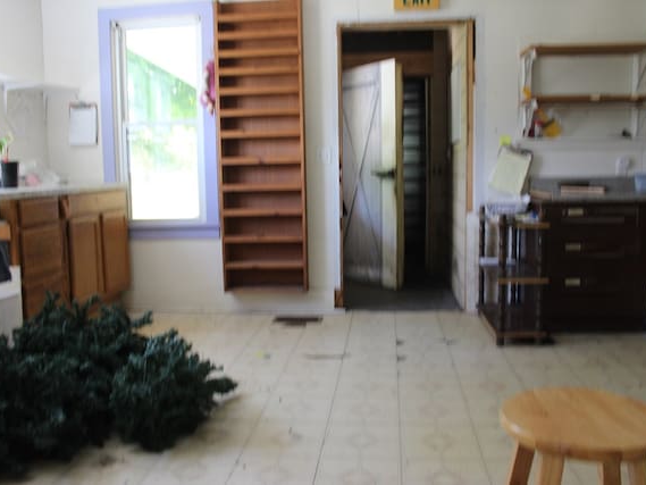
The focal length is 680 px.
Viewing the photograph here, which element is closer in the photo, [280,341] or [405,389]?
[405,389]

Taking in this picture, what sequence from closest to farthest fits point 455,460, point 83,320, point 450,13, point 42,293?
point 455,460
point 83,320
point 42,293
point 450,13

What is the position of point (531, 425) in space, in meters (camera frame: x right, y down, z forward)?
(0.50, 0.44, 1.64)

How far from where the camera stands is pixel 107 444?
2.61 metres

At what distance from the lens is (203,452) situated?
253 centimetres

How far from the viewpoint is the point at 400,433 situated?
2.68 meters

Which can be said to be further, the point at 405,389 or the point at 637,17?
the point at 637,17

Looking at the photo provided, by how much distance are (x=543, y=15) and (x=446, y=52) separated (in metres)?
1.77

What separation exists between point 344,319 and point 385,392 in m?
1.49

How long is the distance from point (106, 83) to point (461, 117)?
8.49ft

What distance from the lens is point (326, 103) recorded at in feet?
15.3

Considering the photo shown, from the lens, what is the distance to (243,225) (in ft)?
15.9

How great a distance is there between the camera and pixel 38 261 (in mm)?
3675

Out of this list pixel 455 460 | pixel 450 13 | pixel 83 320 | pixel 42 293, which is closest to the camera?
pixel 455 460

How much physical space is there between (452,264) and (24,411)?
382cm

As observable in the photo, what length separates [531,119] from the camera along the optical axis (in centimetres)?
438

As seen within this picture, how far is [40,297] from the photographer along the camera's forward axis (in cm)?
372

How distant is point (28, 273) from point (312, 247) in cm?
192

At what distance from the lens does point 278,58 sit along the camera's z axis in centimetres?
461

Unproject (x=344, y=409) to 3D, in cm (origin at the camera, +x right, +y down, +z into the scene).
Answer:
(9, 72, 294)

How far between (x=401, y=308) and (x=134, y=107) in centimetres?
243

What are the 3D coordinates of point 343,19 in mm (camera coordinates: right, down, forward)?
(138, -1500, 4576)
